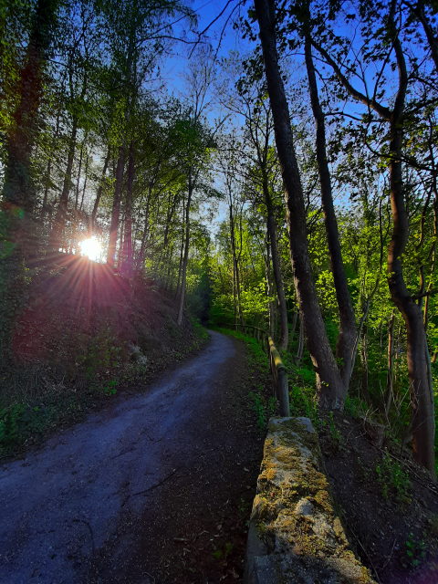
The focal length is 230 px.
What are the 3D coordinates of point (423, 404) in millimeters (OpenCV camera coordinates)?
(5673, 3121, 6383)

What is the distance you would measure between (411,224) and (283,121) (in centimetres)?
617

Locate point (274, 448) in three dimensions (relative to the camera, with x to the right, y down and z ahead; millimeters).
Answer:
(734, 2079, 3062)

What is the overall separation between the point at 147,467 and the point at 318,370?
3774 millimetres

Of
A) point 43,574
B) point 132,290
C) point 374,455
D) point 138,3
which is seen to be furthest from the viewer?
point 132,290

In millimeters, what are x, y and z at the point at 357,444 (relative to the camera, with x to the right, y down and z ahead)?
(2416, 2671, 4027)

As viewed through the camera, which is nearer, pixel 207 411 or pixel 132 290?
pixel 207 411

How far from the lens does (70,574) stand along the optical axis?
2.20 meters

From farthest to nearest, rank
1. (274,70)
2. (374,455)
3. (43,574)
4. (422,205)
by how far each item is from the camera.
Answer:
(422,205) > (274,70) > (374,455) > (43,574)

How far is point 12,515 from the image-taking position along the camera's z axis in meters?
2.77

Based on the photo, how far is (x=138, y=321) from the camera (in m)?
9.87

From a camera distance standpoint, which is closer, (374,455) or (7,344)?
(374,455)

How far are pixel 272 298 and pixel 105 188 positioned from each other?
13501mm

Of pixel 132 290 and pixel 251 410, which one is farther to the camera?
pixel 132 290

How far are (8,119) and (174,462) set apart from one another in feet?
27.6

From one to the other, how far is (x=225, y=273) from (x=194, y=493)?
26417 mm

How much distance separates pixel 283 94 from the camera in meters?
5.13

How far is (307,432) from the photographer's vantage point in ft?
11.3

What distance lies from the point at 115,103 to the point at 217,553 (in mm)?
11636

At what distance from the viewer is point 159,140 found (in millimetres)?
11539

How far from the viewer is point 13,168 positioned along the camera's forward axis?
5.98 m

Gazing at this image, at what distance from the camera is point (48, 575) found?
86.0 inches

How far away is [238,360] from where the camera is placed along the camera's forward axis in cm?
1074
